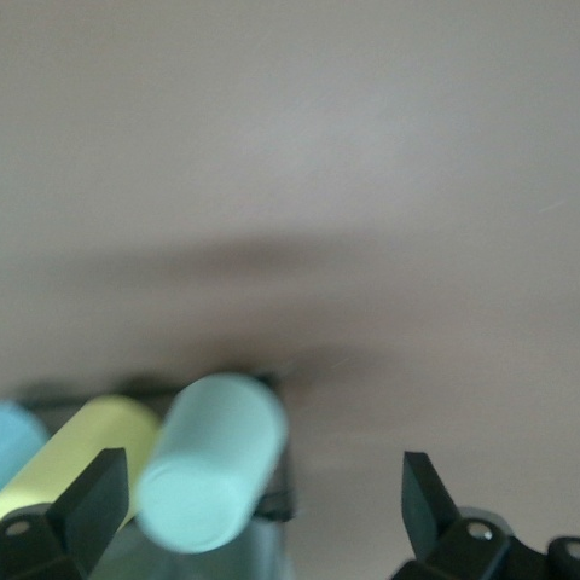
> Check whether the light blue cup at column 207, row 474 lies right of the TCP. (yes/no)
no
> How far is the light blue cup at column 207, row 474 in front of your fingers, counting only the direction they point in mm? Reply in plain English.
The remaining forward travel before the fingers are even with the light blue cup at column 207, row 474 is 64 mm.
> Check the wrist cam and decide if the hand goes up or down to aim at the light blue cup at column 207, row 474. Reply in plain English.
Judging by the wrist camera, the tool tip reaches alignment with the light blue cup at column 207, row 474 by moving down.
